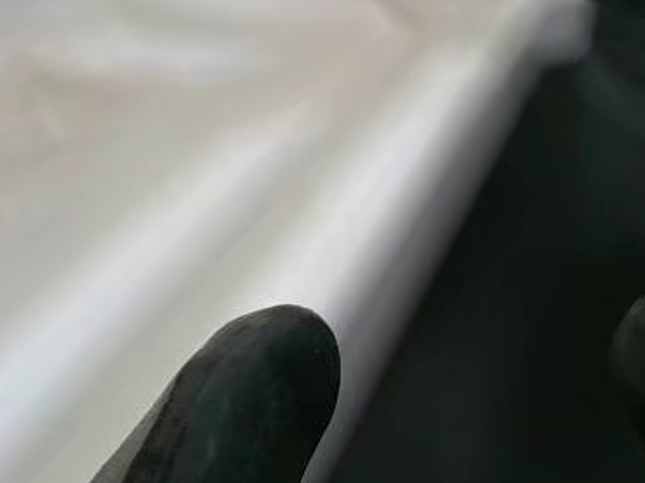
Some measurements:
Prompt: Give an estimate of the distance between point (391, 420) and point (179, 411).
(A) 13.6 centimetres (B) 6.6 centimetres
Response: A

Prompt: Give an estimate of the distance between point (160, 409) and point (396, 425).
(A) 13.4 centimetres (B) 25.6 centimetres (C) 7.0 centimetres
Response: A

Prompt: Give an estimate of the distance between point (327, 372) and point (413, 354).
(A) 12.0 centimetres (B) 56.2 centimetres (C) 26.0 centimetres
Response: A

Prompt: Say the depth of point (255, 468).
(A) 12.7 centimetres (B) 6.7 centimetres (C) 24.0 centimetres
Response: B

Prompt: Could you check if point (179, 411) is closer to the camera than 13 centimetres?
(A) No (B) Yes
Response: B

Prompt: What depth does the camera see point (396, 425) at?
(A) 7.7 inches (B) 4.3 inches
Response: A

